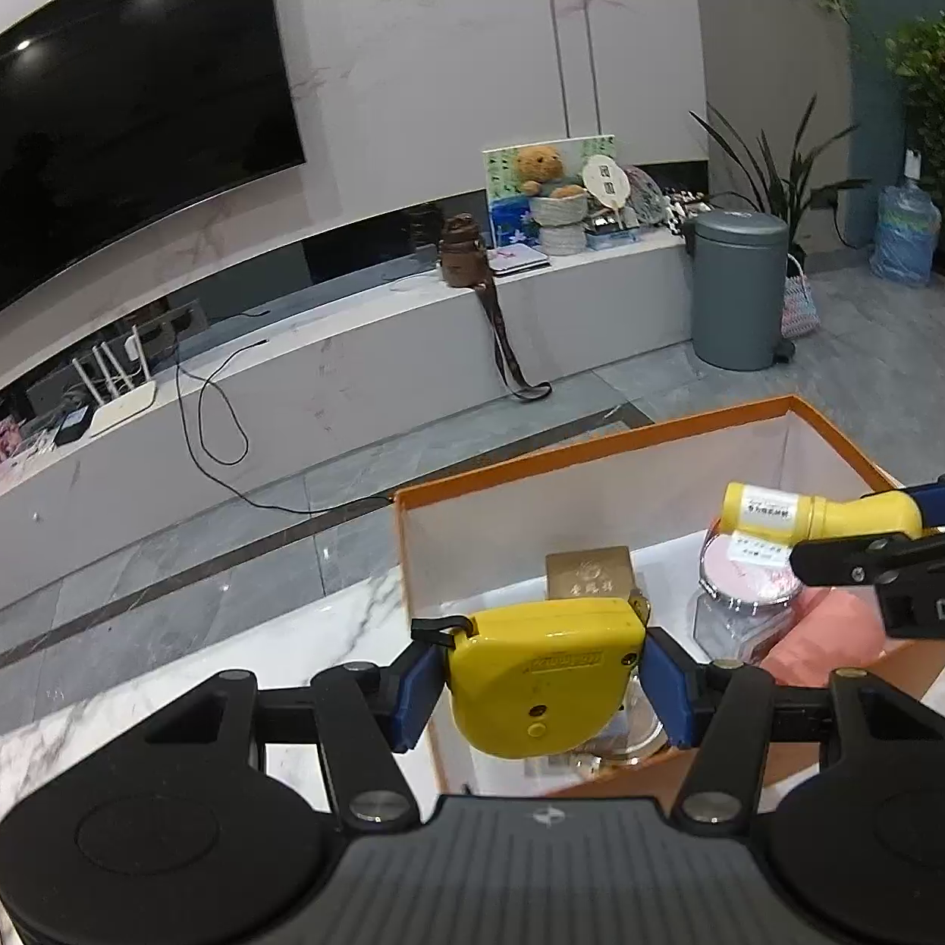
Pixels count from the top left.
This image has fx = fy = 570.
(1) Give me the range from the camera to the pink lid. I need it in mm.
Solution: 332 millimeters
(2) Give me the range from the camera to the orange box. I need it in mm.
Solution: 367 millimeters
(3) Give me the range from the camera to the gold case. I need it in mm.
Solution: 361 millimeters
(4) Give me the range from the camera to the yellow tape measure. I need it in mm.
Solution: 135 millimeters
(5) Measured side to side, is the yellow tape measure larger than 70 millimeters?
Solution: no
